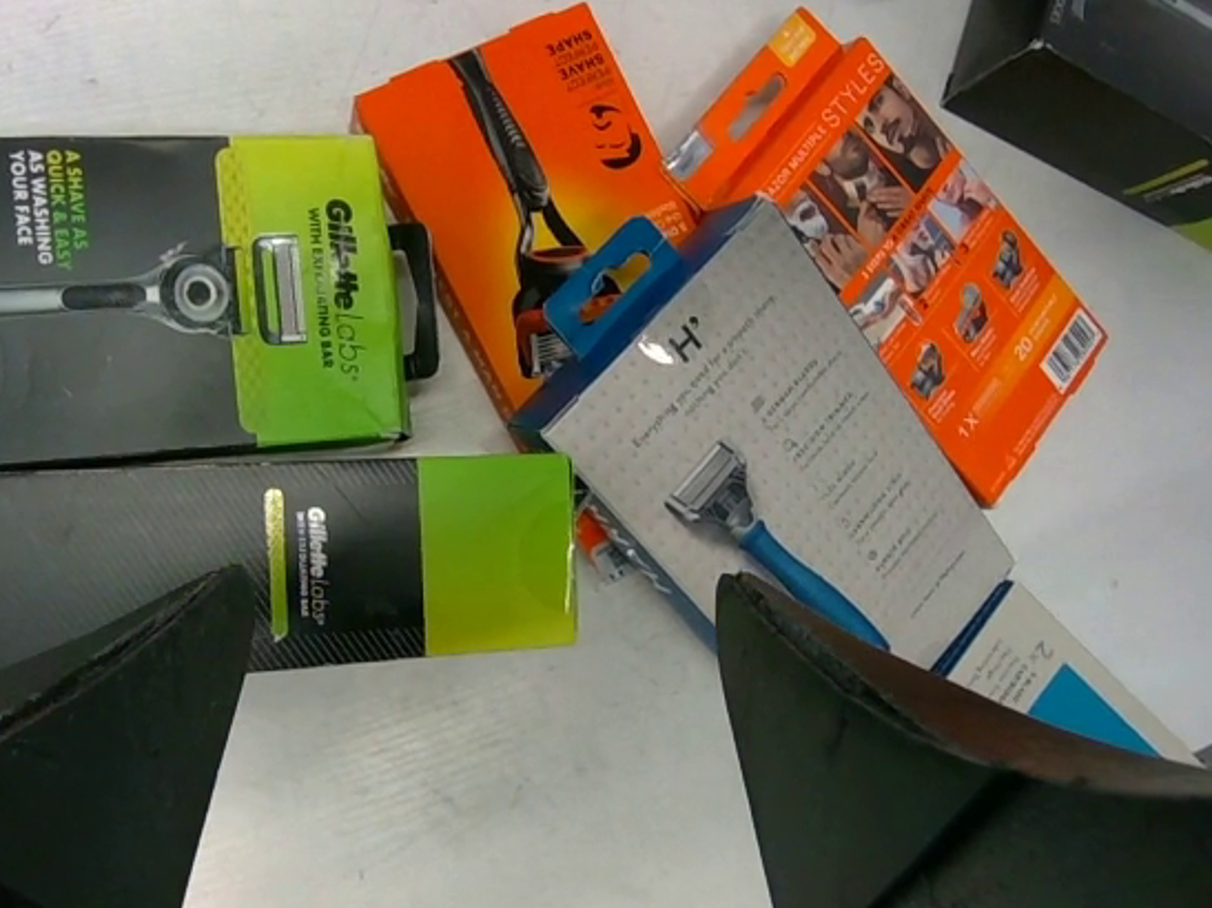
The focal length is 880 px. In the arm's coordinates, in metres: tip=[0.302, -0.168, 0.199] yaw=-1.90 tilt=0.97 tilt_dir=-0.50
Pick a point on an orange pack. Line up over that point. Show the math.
Orange pack: pixel (987, 337)
Going straight down, the gripper lands at: (422, 568)
Gap right in the image ≈ 0.241 m
Gap up in the image ≈ 0.093 m
Image right, in the arm's axes = (cos(yaw), sin(yaw)) = (cos(-1.90), sin(-1.90)) = (-0.323, -0.946)
Image up, in the arm's axes = (-sin(yaw), cos(yaw)) = (0.946, -0.323)
Move = gap right × image right + gap up × image up = 0.241 × (-0.323, -0.946) + 0.093 × (0.946, -0.323) = (0.010, -0.258) m
Goal = tip + move = (0.302, -0.168) + (0.010, -0.258) = (0.312, -0.426) m
Distance to move = √(0.010² + (-0.258)²) = 0.258 m
Lined up already (within 0.02 m)? 0.258 ≥ 0.02, so no
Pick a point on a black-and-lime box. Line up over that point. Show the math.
Black-and-lime box: pixel (105, 297)
Going straight down, the gripper lands at: (422, 568)
Gap right in the image ≈ -0.091 m
Gap up in the image ≈ 0.078 m
Image right, in the arm's axes = (cos(yaw), sin(yaw)) = (cos(-1.90), sin(-1.90)) = (-0.323, -0.946)
Image up, in the arm's axes = (-sin(yaw), cos(yaw)) = (0.946, -0.323)
Move = gap right × image right + gap up × image up = -0.091 × (-0.323, -0.946) + 0.078 × (0.946, -0.323) = (0.103, 0.061) m
Goal = tip + move = (0.302, -0.168) + (0.103, 0.061) = (0.405, -0.107) m
Distance to move = √(0.103² + 0.061²) = 0.120 m
Lined up already (within 0.02 m)? 0.120 ≥ 0.02, so no
